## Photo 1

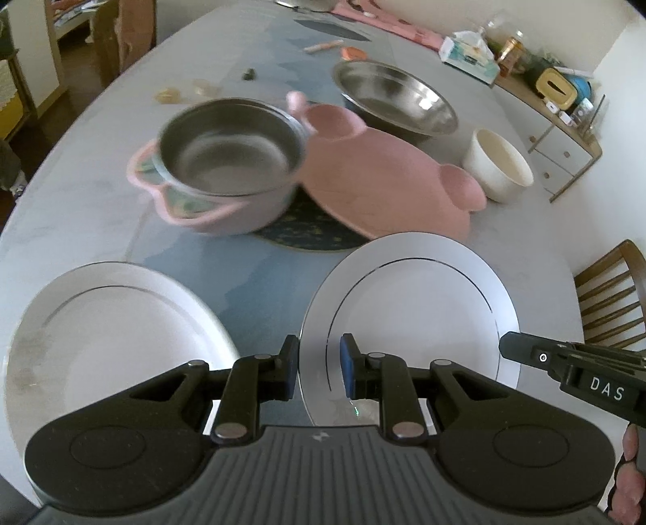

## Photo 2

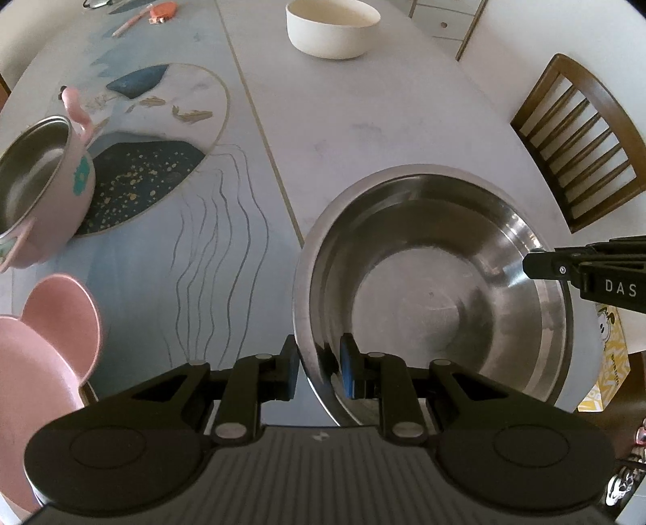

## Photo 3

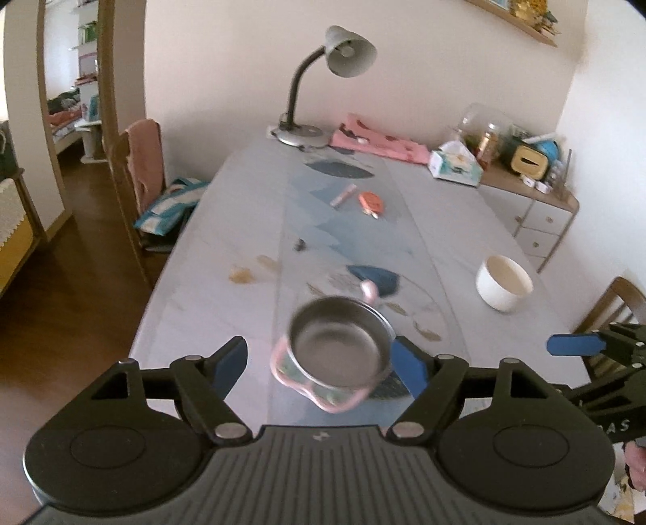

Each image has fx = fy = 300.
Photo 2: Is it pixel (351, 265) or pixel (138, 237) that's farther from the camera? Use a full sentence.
Seen from the camera, of pixel (351, 265) and pixel (138, 237) the further one is pixel (138, 237).

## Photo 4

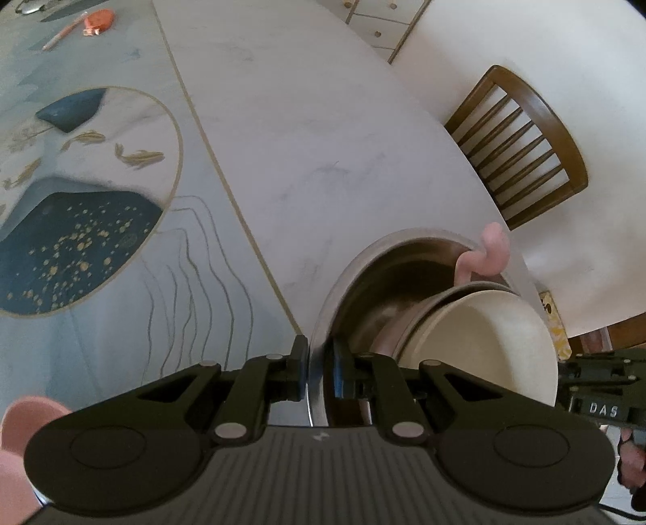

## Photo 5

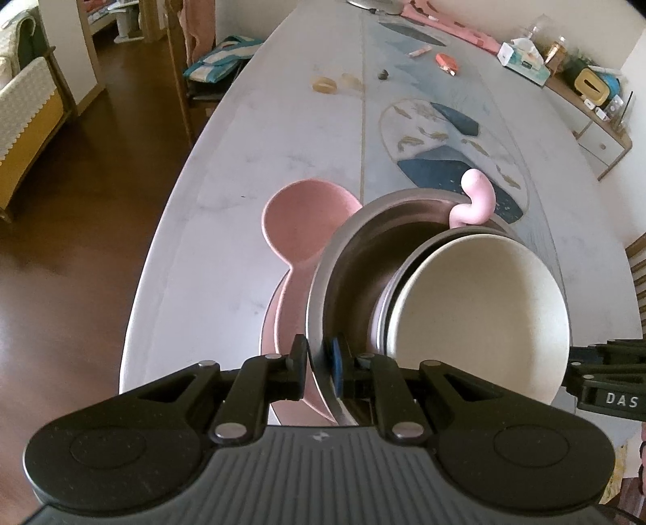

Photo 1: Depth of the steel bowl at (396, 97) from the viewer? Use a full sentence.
The distance from the camera to the steel bowl at (396, 97) is 40.8 cm.

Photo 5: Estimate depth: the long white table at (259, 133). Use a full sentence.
The camera sees the long white table at (259, 133) at a depth of 33.6 cm.

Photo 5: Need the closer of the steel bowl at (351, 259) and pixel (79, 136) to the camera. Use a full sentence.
Of the steel bowl at (351, 259) and pixel (79, 136), the shallower in depth is the steel bowl at (351, 259).

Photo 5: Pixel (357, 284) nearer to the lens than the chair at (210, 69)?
yes

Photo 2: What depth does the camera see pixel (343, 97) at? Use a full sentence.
Along the camera's viewing axis, pixel (343, 97) is 28.0 cm out.

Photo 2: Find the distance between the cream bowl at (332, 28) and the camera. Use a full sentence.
Relative to the camera, the cream bowl at (332, 28) sits at a depth of 24.7 cm.

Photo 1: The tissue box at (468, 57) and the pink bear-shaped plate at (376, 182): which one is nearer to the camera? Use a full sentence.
Of the tissue box at (468, 57) and the pink bear-shaped plate at (376, 182), the one in front from the camera's view is the pink bear-shaped plate.

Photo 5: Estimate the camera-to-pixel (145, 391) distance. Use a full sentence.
Pixel (145, 391) sits 6.9 cm from the camera.

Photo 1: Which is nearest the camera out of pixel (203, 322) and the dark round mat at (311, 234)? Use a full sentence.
Looking at pixel (203, 322) and the dark round mat at (311, 234), the camera sits closer to pixel (203, 322).

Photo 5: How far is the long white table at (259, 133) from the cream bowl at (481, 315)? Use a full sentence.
The actual distance between the long white table at (259, 133) and the cream bowl at (481, 315) is close to 31.1 cm.

